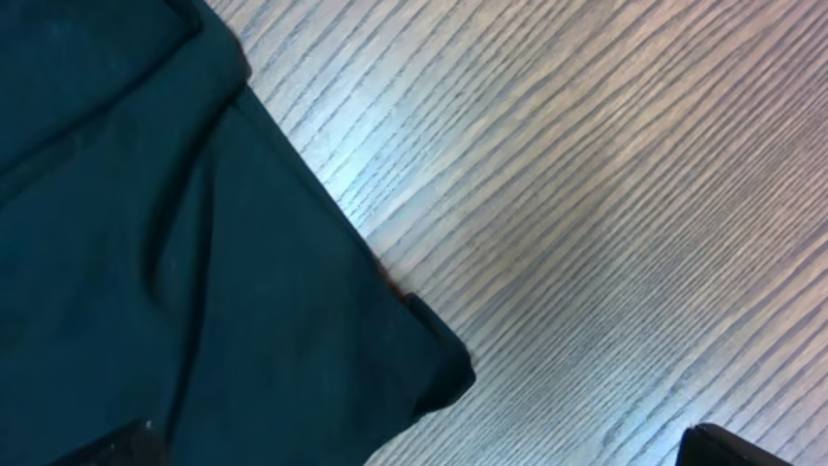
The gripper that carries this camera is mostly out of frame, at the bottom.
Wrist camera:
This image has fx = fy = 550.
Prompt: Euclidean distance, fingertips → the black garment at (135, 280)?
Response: 24.7 centimetres from the fingertips.

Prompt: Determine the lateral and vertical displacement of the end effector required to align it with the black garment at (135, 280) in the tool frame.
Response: It's 15.3 centimetres left and 6.3 centimetres down.

